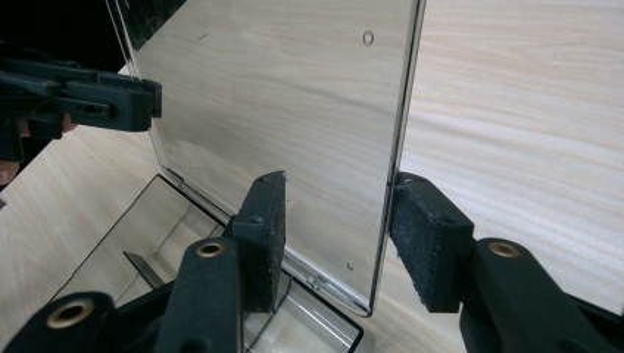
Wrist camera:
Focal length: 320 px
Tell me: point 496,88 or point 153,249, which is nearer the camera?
That's point 496,88.
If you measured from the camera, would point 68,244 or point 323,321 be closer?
Point 323,321 is closer.
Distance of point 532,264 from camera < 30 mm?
No.
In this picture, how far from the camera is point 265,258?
73 mm from the camera.
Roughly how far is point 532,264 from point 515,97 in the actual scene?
About 185 mm.
